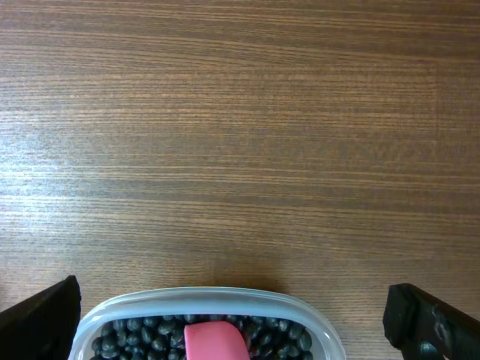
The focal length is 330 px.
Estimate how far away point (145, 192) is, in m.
0.251
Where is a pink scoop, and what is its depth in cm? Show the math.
Position in the image: (215, 343)
Edges: (185, 340), (243, 340)
Apparent span = 243 - 185 = 58 px
True span ≈ 3.5 cm
Depth = focal length × true span / apparent span = 330 × 3.5 / 58 = 19.9 cm
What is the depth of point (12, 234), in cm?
25.4
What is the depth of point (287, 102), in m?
0.248
